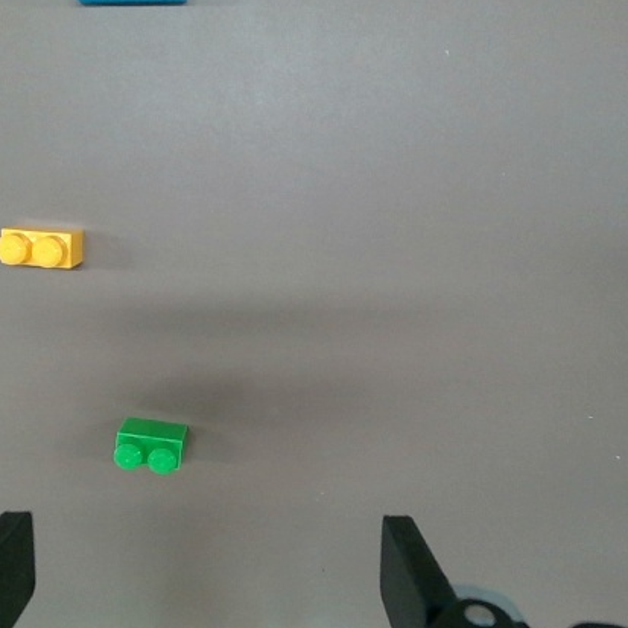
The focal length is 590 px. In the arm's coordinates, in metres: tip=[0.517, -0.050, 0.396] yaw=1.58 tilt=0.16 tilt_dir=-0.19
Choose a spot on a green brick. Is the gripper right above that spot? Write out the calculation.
Green brick: pixel (154, 443)
Where the gripper would land: (250, 266)
Offset right in the image ≈ -0.090 m
Offset up in the image ≈ -0.155 m
Image right, in the arm's axes = (cos(yaw), sin(yaw)) = (cos(1.58), sin(1.58)) = (-0.009, 1.000)
Image up, in the arm's axes = (-sin(yaw), cos(yaw)) = (-1.000, -0.009)
Move = offset right · image right + offset up · image up = -0.090 · (-0.009, 1.000) + (-0.155) · (-1.000, -0.009) = (0.156, -0.089) m
Target = tip + move = (0.517, -0.050) + (0.156, -0.089) = (0.673, -0.139) m
Length of the move = √(0.156² + (-0.089)²) = 0.180 m
Lined up (within 0.02 m)? 0.180 ≥ 0.02, so no
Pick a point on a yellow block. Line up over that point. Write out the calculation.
Yellow block: pixel (22, 245)
Where the gripper would land: (250, 266)
Offset right in the image ≈ -0.195 m
Offset up in the image ≈ 0.030 m
Image right, in the arm's axes = (cos(yaw), sin(yaw)) = (cos(1.58), sin(1.58)) = (-0.009, 1.000)
Image up, in the arm's axes = (-sin(yaw), cos(yaw)) = (-1.000, -0.009)
Move = offset right · image right + offset up · image up = -0.195 · (-0.009, 1.000) + 0.030 · (-1.000, -0.009) = (-0.028, -0.195) m
Target = tip + move = (0.517, -0.050) + (-0.028, -0.195) = (0.489, -0.245) m
Length of the move = √((-0.028)² + (-0.195)²) = 0.197 m
Lined up already (within 0.02 m)? 0.197 ≥ 0.02, so no
